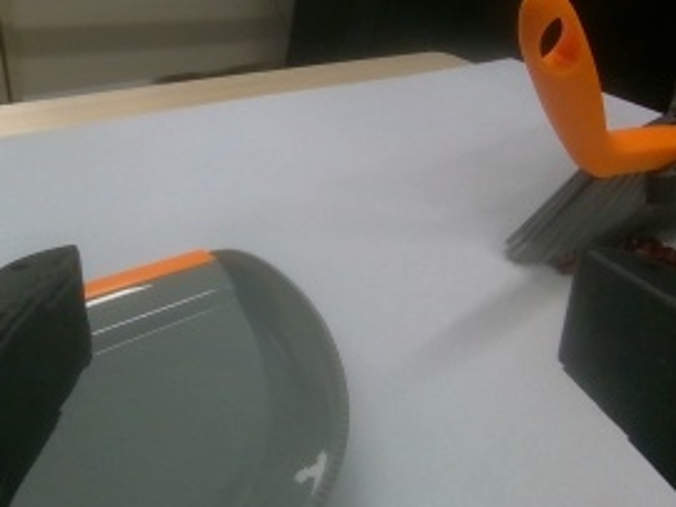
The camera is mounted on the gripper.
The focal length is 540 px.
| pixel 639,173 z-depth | 11.8 in |
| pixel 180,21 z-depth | 57.4 in |
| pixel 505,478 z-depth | 7.7 in |
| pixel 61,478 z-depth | 6.2 in |
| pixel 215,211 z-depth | 11.6 in |
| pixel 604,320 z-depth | 3.6 in |
